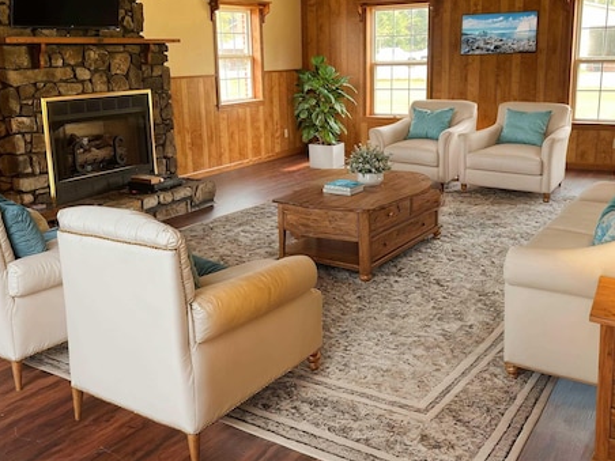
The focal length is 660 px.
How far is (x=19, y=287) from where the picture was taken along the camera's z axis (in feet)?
9.45

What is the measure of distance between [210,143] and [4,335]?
537 centimetres

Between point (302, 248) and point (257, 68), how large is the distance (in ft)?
15.6

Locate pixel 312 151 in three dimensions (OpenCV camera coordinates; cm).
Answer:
(6, -104, 859)

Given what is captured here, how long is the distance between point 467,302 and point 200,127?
493cm

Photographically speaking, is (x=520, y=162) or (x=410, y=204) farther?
(x=520, y=162)

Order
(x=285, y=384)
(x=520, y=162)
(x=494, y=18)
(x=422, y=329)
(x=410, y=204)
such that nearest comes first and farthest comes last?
(x=285, y=384)
(x=422, y=329)
(x=410, y=204)
(x=520, y=162)
(x=494, y=18)

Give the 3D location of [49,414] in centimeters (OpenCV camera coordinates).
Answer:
(-110, 78, 282)

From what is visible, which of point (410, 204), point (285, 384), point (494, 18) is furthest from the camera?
point (494, 18)

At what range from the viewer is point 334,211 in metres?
4.22

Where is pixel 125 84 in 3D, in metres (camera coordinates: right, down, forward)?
(-1.78, -1.43, 6.35)

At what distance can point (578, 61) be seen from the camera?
772 cm

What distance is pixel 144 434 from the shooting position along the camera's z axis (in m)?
2.65

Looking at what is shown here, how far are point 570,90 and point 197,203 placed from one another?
4.68 meters

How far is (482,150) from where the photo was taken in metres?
6.56

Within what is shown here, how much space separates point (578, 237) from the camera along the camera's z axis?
11.9 ft

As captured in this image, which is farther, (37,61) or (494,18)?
(494,18)

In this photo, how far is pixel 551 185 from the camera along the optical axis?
6.25 meters

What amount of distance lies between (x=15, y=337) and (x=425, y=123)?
5202 millimetres

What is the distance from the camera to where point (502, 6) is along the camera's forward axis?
798 cm

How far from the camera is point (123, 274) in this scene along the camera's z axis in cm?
234

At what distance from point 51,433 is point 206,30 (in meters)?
6.07
